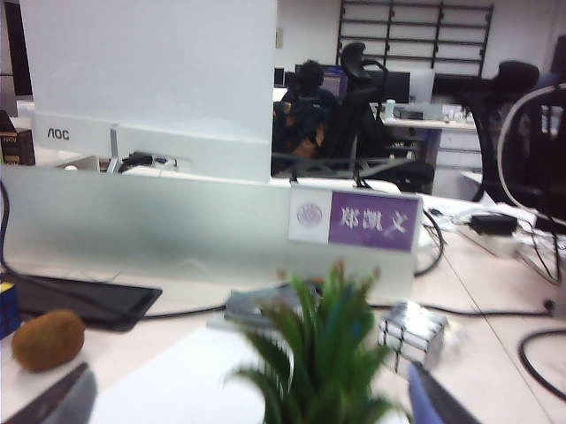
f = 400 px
Q: right shift needed to reach the kiwi at (49,339)? True or false?
A: False
